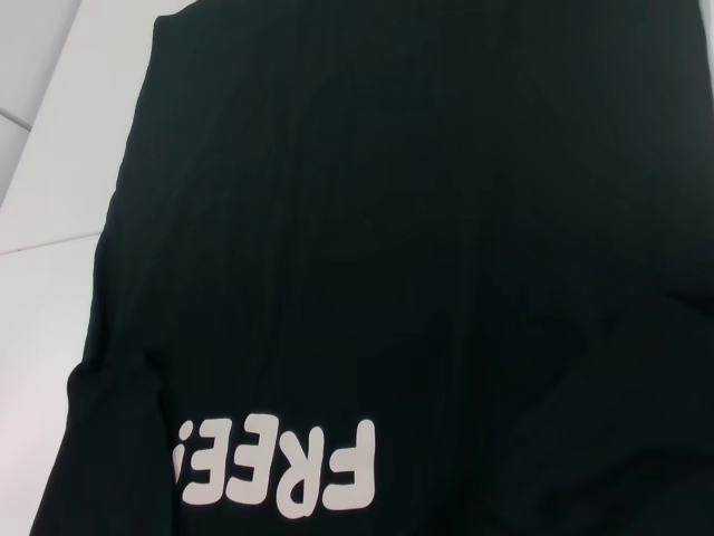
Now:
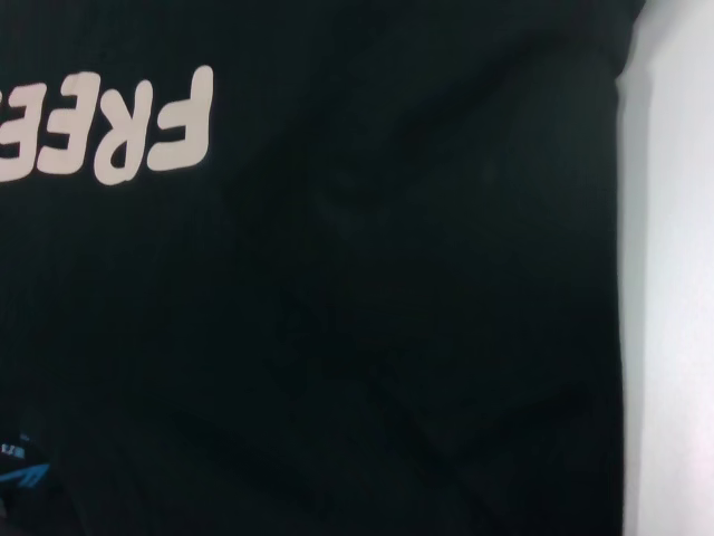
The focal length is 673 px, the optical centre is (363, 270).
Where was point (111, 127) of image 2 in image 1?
[289, 465]
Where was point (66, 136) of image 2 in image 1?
[251, 469]
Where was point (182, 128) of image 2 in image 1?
[351, 473]
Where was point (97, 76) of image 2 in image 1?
[276, 418]
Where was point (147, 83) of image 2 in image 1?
[319, 429]
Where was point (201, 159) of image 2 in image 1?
[369, 503]
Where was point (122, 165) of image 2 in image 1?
[300, 501]
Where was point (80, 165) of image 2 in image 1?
[264, 498]
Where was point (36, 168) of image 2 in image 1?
[225, 495]
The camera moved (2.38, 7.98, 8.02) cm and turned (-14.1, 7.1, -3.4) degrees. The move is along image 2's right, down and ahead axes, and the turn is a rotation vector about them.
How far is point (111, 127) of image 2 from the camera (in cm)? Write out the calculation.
In image 1: (289, 465)
Lens distortion: small
Without the rotation = (289, 465) rotated by (14.1, -7.1, 3.4) degrees = (201, 289)
Parallax in y = 289 − 127 = 162 px
Pixels from centre = 289 − 270 = 19 px
Depth = (focal length × move down − pixels from centre × move ahead) ÷ parallax = (673 × 7.98 − 19 × 8.02) ÷ 162 = (5370.54 − 152.38) ÷ 162 = 5218.16 ÷ 162 = 32.2 cm
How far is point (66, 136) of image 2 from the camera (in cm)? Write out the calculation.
In image 1: (251, 469)
Lens distortion: small
Without the rotation = (251, 469) rotated by (14.1, -7.1, 3.4) degrees = (162, 292)
Parallax in y = 292 − 136 = 156 px
Pixels from centre = 292 − 270 = 22 px
Depth = (focal length × move down − pixels from centre × move ahead) ÷ parallax = (673 × 7.98 − 22 × 8.02) ÷ 156 = (5370.54 − 176.44) ÷ 156 = 5194.1 ÷ 156 = 33.3 cm
